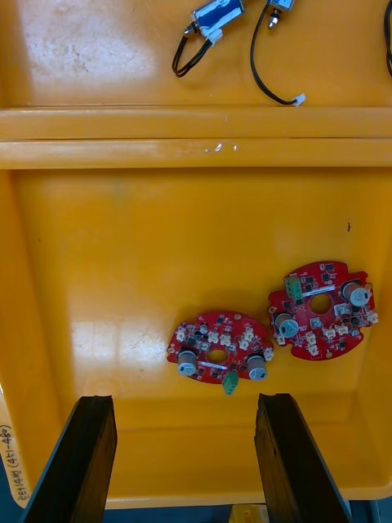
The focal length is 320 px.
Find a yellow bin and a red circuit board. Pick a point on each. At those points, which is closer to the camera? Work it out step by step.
Yellow bin: at (118, 200), depth ≈ 24.5 cm
Red circuit board: at (340, 325), depth ≈ 27.8 cm
Depths: 24.5 < 27.8
Answer: yellow bin
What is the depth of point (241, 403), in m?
0.323
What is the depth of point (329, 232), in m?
0.261
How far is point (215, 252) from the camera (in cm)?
26.4
